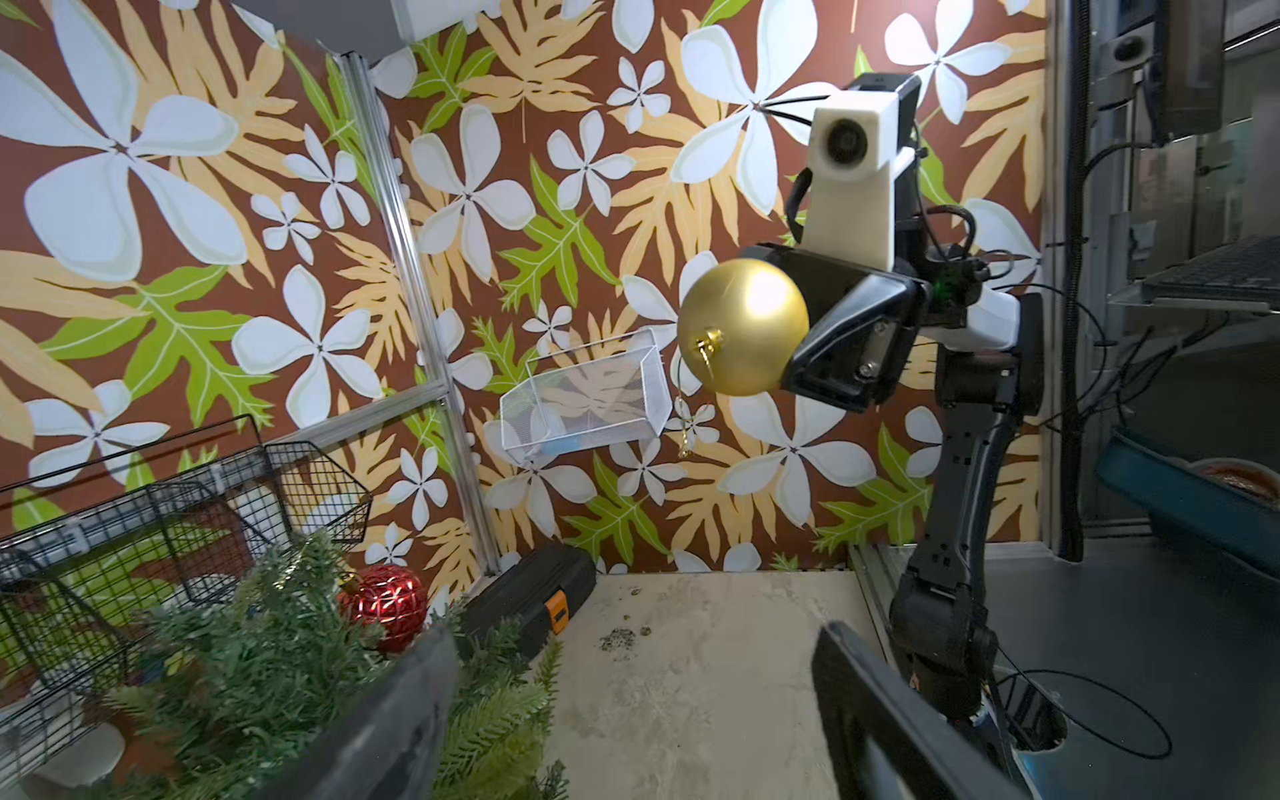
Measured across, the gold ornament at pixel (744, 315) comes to 5.1 centimetres.
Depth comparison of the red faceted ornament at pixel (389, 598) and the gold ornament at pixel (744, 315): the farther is the red faceted ornament.
